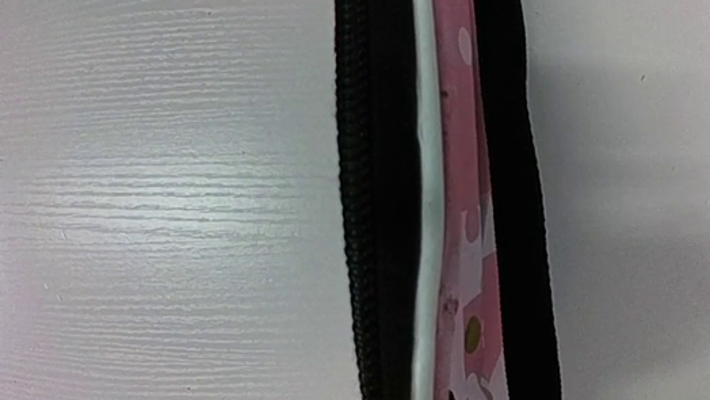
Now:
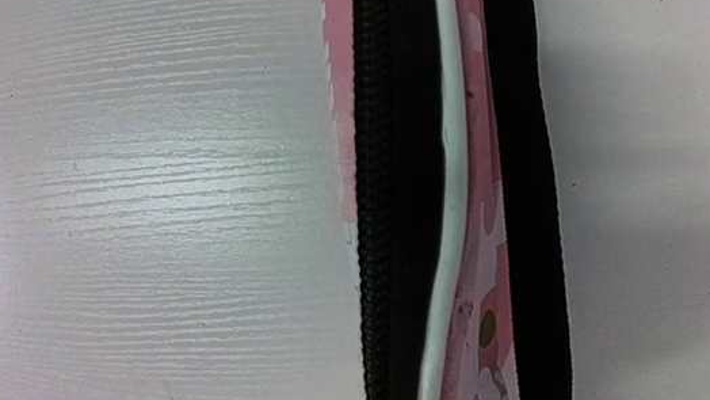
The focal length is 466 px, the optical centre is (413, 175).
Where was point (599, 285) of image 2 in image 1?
[568, 360]
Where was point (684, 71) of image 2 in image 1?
[664, 149]
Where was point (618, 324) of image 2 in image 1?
[587, 394]
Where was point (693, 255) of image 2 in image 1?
[664, 328]
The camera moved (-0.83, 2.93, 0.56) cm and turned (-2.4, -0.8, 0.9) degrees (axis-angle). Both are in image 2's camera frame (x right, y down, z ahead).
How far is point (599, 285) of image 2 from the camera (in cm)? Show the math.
In image 1: (568, 360)
Lens distortion: too large to triangulate
Estimated depth ≈ 21.3 cm
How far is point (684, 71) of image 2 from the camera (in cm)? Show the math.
In image 1: (664, 149)
Lens distortion: too large to triangulate
Estimated depth ≈ 21.1 cm
